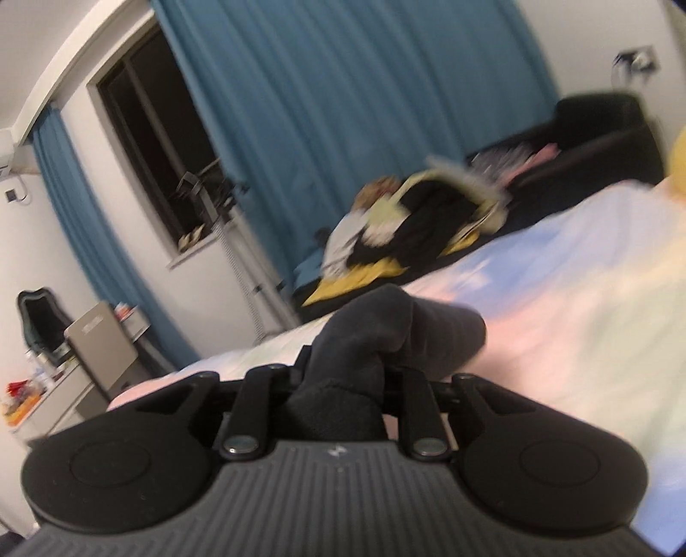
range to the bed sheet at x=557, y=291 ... 1.2 ft
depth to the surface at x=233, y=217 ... 4.2 ft
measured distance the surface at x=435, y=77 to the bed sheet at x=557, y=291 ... 4.2 ft
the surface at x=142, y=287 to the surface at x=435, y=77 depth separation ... 2.0 ft
